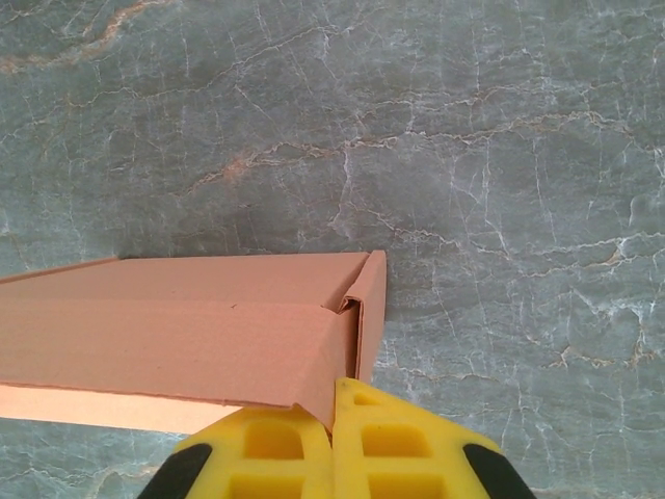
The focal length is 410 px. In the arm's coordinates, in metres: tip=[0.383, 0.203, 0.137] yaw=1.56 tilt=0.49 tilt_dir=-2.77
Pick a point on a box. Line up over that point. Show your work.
Box: pixel (149, 343)
Spot straight below the gripper: (382, 315)
Gap right in the picture: about -0.043 m
Gap up in the picture: about 0.013 m (as if seen from straight overhead; perspective puts the point's pixel below the landing spot)
Picture right, in the arm's axes = (cos(yaw), sin(yaw)) = (cos(1.56), sin(1.56)) = (0.011, 1.000)
Picture up, in the arm's axes = (-sin(yaw), cos(yaw)) = (-1.000, 0.011)
Move = gap right * picture right + gap up * picture up = -0.043 * (0.011, 1.000) + 0.013 * (-1.000, 0.011) = (-0.013, -0.043) m
Goal = tip + move = (0.383, 0.203) + (-0.013, -0.043) = (0.370, 0.160) m
Distance to move = sqrt((-0.013)^2 + (-0.043)^2) = 0.045 m
Already lined up (within 0.02 m)? 0.045 >= 0.02, so no
